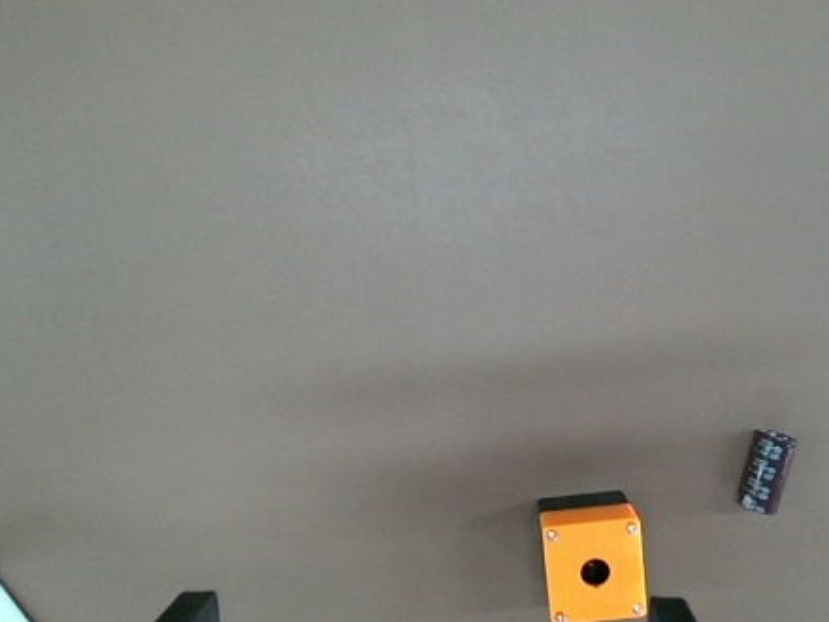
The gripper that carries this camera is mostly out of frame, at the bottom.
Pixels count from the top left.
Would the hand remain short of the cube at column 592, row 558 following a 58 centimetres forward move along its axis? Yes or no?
no
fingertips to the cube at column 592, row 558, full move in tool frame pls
Shift 9.0 centimetres to the right, 13.5 centimetres down and 35.5 centimetres forward.
